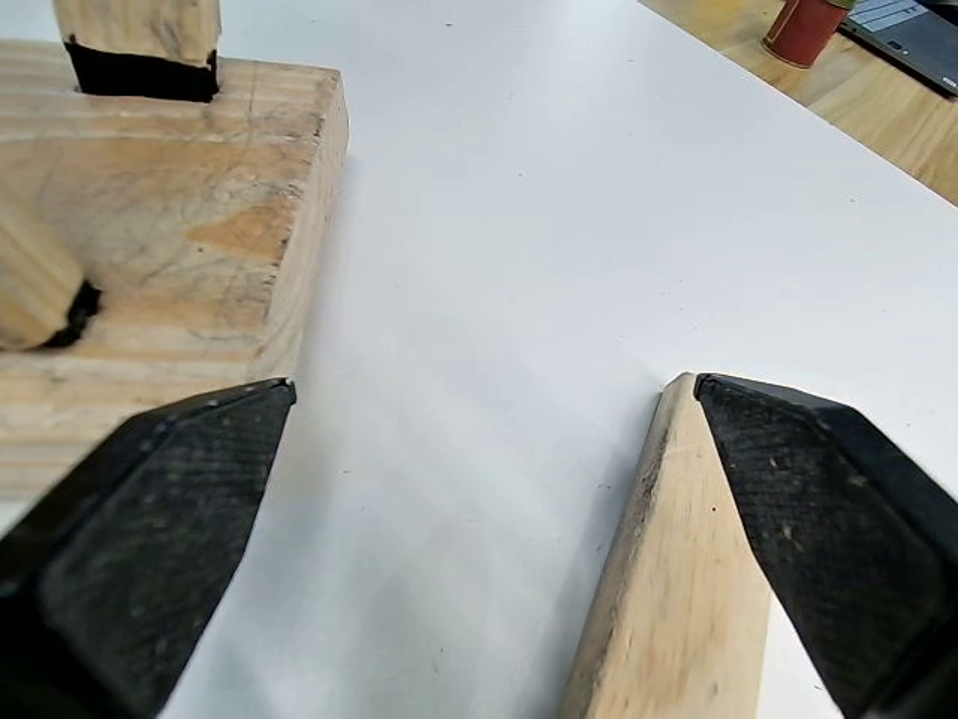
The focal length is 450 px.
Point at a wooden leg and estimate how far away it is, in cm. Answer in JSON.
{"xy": [151, 48], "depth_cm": 13.8}
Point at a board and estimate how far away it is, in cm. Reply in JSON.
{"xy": [190, 208], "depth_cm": 13.2}
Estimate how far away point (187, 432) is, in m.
0.066
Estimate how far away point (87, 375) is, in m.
0.104
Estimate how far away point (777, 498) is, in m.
0.073
